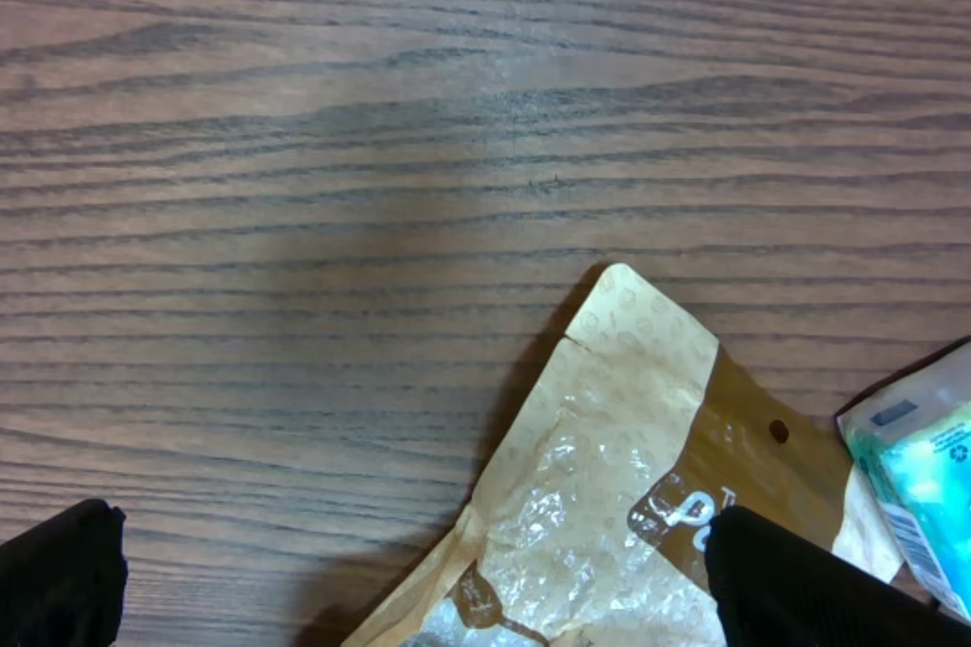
right of the claw: the pale blue packet @ <928, 429>? Write 1 for yes and 0 for no.
1
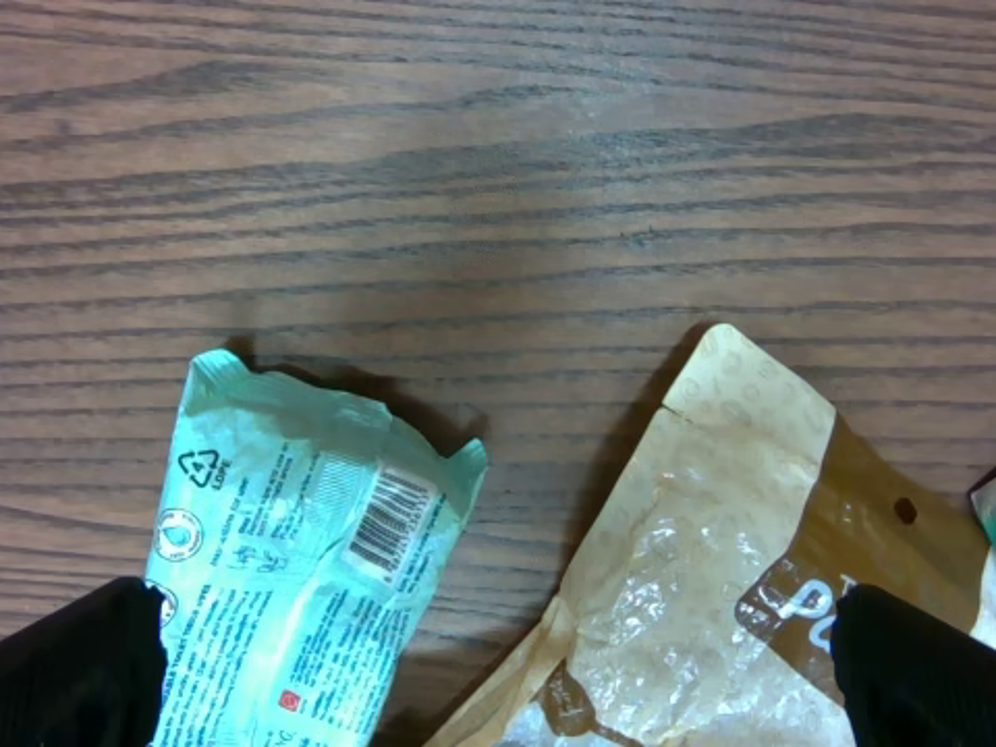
right of the claw: the green packet? Write 1 for yes and 0 for no.
0
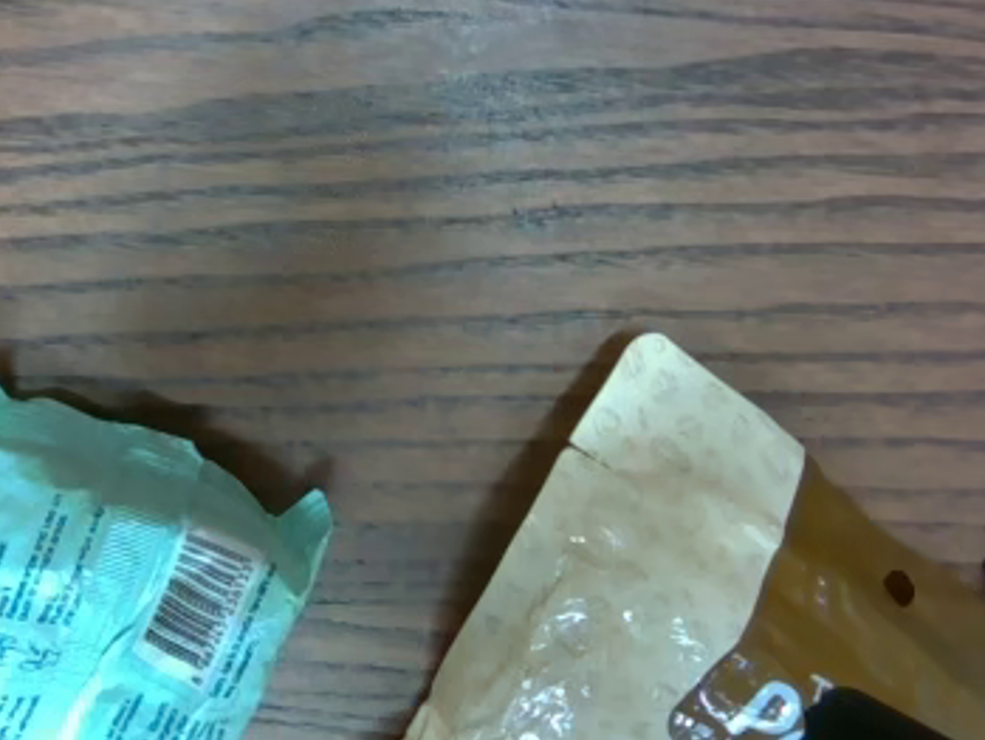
right of the claw: the small white barcode label @ <218, 566>? Write 1 for yes and 0 for no.
0
